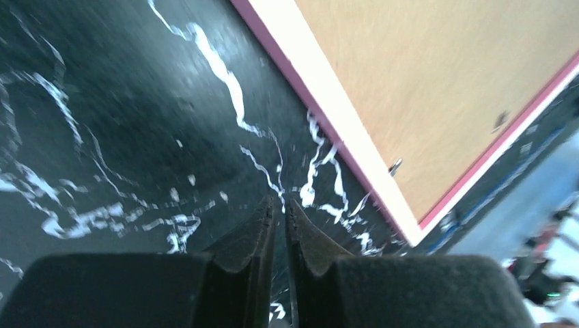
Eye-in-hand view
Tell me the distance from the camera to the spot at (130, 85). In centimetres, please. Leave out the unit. 11.8
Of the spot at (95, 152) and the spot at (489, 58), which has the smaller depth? spot at (95, 152)
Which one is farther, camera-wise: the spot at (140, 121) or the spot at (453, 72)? spot at (453, 72)
